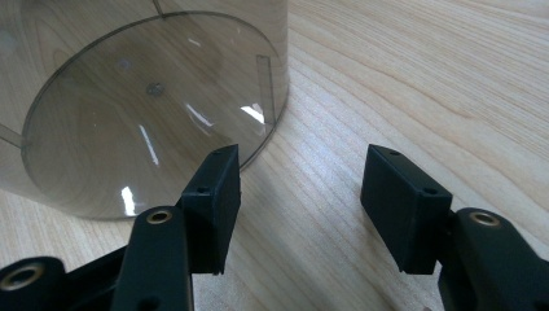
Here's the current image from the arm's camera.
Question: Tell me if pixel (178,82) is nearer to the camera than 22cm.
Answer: Yes.

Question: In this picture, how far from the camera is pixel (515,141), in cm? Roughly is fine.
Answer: 11cm.

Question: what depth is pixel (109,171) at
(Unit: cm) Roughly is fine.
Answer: 13cm.

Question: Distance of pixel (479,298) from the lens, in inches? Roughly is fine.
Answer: 2in.

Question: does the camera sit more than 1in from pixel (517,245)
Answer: Yes.

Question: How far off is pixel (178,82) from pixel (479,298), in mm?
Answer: 152mm.

